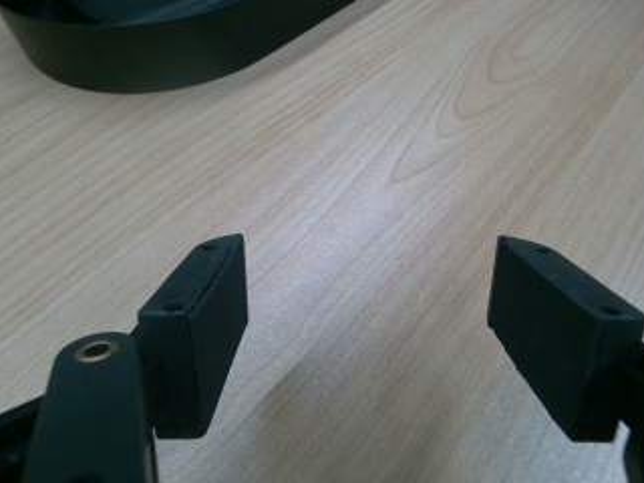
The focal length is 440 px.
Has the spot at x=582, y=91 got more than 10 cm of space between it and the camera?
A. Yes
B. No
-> A
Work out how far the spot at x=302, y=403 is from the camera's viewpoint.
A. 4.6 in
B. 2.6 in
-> A
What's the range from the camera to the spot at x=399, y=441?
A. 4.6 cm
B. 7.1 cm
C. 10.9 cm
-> C
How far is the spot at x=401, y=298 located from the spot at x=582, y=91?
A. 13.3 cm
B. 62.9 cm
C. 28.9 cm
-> A
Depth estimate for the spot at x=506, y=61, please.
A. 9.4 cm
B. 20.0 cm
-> B
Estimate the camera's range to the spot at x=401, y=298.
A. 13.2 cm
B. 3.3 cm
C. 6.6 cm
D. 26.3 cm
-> A
